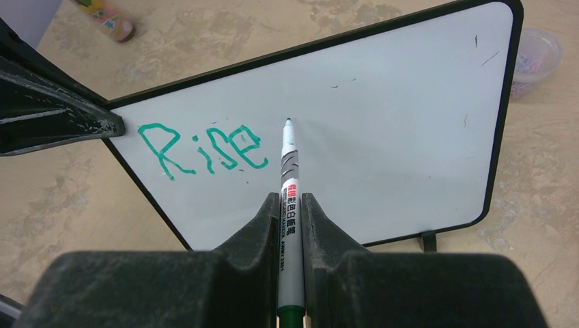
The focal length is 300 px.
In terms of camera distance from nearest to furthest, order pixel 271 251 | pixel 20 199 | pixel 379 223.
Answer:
pixel 271 251
pixel 379 223
pixel 20 199

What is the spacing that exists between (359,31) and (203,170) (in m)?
0.157

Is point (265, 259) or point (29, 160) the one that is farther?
point (29, 160)

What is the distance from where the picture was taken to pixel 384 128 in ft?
0.742

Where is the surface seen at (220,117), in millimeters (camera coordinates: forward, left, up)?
(217, 54, 37)

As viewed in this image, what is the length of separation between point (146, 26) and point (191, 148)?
1.220ft

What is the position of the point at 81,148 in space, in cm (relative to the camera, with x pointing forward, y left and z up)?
(44.1, 32.1, 3.1)

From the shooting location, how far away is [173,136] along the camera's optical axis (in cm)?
22.6

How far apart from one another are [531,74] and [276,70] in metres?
0.279

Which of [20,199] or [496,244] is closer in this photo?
[496,244]

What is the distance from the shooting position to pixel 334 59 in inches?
7.67

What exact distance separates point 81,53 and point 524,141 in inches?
26.04

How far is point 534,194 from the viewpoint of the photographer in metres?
0.311

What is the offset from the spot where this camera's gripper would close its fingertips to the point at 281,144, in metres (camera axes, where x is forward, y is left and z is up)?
(0.082, 0.009, 0.034)

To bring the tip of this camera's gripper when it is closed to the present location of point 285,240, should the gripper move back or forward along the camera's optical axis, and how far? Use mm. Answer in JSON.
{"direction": "back", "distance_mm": 38}

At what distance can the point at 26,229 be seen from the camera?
0.424m

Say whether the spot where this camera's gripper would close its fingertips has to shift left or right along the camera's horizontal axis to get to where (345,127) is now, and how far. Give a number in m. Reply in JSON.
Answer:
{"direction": "right", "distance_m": 0.040}

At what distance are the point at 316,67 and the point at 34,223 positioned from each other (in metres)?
0.475

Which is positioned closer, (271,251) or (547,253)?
(271,251)

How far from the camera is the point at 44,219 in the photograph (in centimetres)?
42.3

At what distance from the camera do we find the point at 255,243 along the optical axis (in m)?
0.083

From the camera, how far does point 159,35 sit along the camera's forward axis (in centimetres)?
47.4

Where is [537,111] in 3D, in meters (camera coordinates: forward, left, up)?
(0.332, -0.275, 0.065)

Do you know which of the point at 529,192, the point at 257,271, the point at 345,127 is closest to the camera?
the point at 257,271

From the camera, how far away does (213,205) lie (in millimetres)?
268

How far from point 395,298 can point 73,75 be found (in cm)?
61.6

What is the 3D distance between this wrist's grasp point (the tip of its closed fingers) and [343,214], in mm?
140
